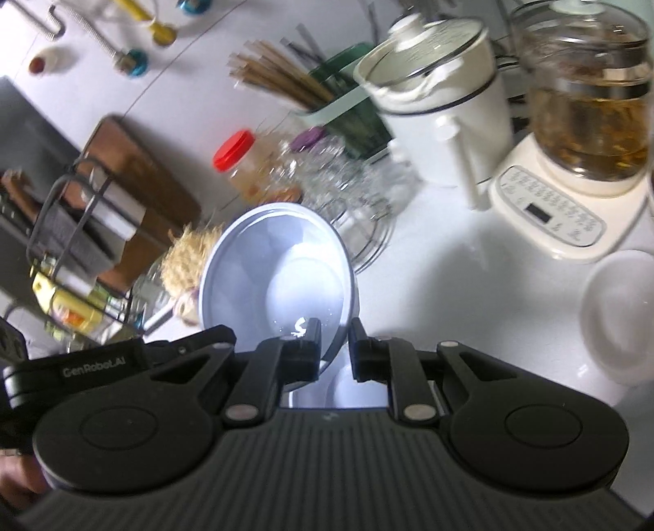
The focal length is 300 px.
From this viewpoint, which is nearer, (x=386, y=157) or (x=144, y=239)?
(x=386, y=157)

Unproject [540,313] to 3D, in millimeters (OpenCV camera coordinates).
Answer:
(202, 57, 236)

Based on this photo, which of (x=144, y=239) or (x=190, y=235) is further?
(x=144, y=239)

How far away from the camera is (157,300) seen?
2.164ft

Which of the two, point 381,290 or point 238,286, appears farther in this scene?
point 381,290

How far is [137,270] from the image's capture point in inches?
23.86

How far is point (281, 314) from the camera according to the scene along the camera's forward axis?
19.1 centimetres

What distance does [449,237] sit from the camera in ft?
1.131

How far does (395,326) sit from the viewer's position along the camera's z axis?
1.059 feet

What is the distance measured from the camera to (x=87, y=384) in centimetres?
9.3

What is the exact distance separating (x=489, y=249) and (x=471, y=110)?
0.155 meters

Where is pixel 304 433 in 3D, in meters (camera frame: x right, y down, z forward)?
(-0.005, 0.035, 0.051)

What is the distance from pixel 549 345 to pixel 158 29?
668 mm

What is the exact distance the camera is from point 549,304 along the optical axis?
235 millimetres

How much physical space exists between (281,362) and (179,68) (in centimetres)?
54.4

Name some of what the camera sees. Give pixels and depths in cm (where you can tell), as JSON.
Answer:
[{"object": "white bowl", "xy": [621, 315]}, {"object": "green chopstick holder", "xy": [339, 110], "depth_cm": 41.7}]

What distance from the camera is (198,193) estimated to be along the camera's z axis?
1.943ft

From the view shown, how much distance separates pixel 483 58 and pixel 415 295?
27.4cm
